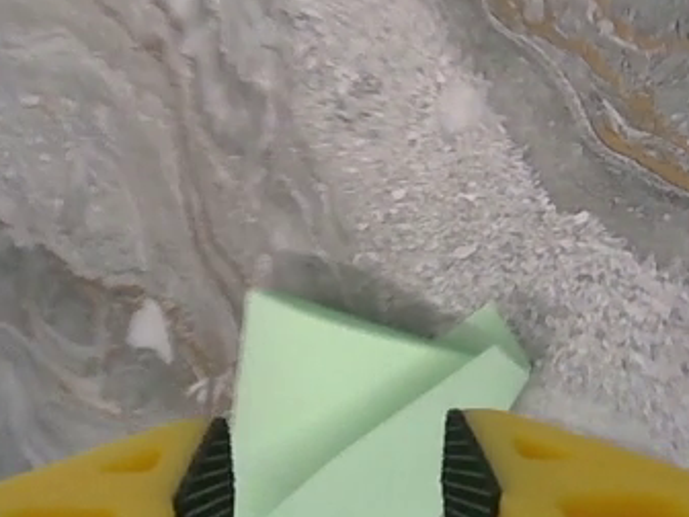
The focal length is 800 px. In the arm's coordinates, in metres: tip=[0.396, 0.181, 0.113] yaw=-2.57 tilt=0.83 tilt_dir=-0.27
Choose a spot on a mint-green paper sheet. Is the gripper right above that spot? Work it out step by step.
Mint-green paper sheet: at (341, 399)
Spot straight below the gripper: (605, 361)
Error right in the image ≈ -0.068 m
Error up in the image ≈ -0.013 m
Image right, in the arm's axes = (cos(yaw), sin(yaw)) = (cos(-2.57), sin(-2.57)) = (-0.841, -0.541)
Image up, in the arm's axes = (-sin(yaw), cos(yaw)) = (0.541, -0.841)
Move = error right × image right + error up × image up = -0.068 × (-0.841, -0.541) + (-0.013) × (0.541, -0.841) = (0.050, 0.048) m
Target = tip + move = (0.396, 0.181) + (0.050, 0.048) = (0.446, 0.229) m
Length of the move = √(0.050² + 0.048²) = 0.069 m
Lined up (within 0.02 m)? 0.069 ≥ 0.02, so no
